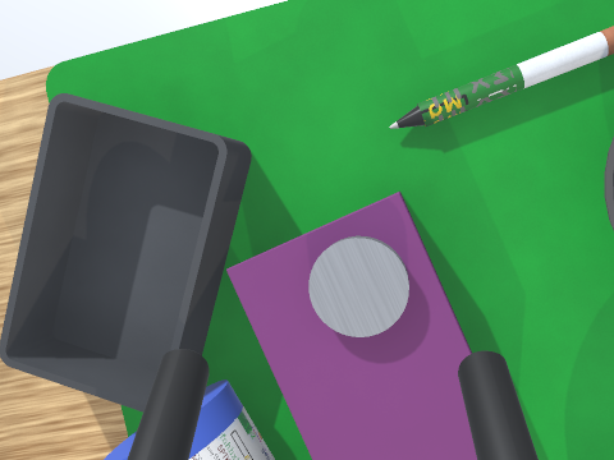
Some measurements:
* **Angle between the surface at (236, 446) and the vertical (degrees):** 22
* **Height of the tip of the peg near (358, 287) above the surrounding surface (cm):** 0.9
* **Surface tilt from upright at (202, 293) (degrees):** 0
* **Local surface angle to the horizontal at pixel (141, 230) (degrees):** 0
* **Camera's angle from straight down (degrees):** 11
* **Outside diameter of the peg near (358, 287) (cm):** 4.3
